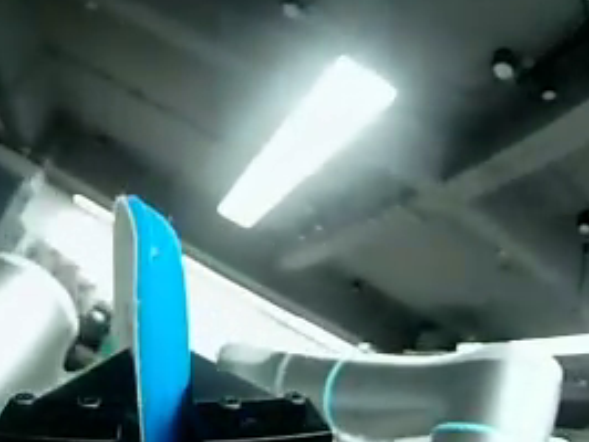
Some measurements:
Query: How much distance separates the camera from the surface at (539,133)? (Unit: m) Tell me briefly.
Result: It's roughly 2.0 m from the lens.
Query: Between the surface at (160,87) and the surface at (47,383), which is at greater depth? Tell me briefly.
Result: I'd go with the surface at (160,87).
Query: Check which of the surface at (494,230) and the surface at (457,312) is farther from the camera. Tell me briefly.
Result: The surface at (457,312), I'd say.
